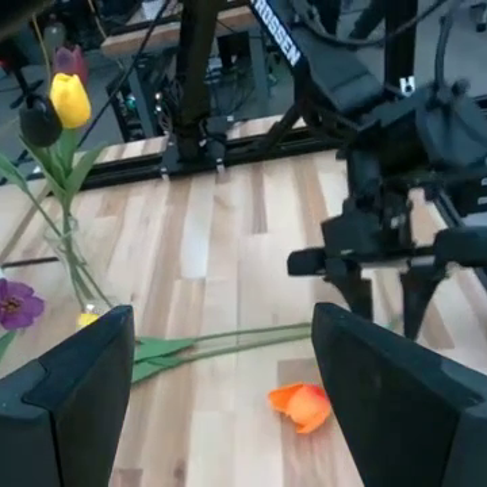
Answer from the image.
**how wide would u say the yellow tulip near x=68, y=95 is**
That'd be about 0.030 m.

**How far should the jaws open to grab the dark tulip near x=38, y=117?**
Something like 0.032 m.

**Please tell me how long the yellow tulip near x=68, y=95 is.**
close to 0.047 m

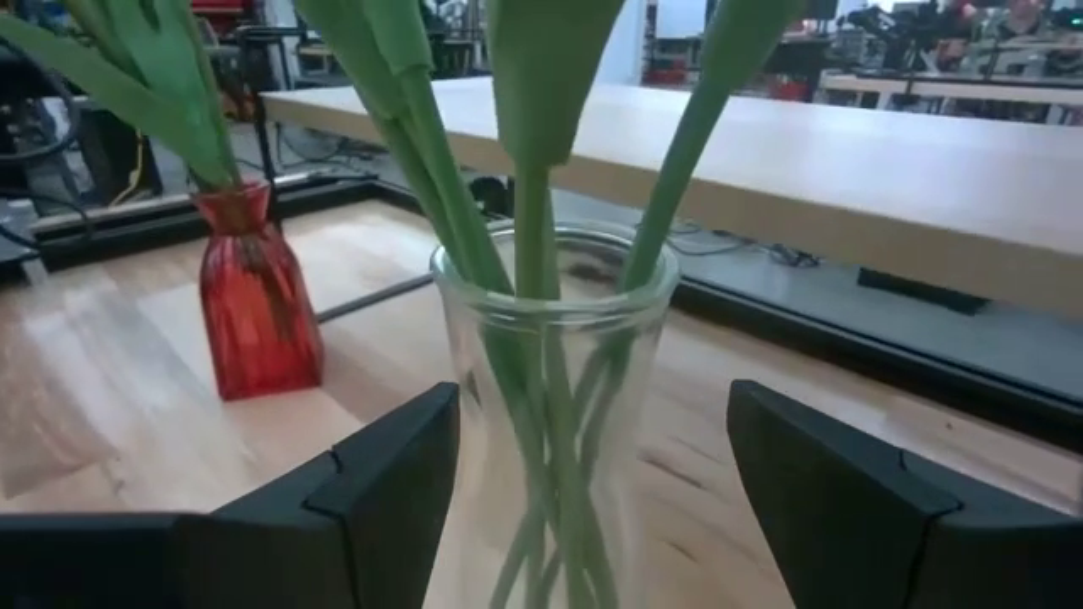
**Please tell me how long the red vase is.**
close to 0.109 m

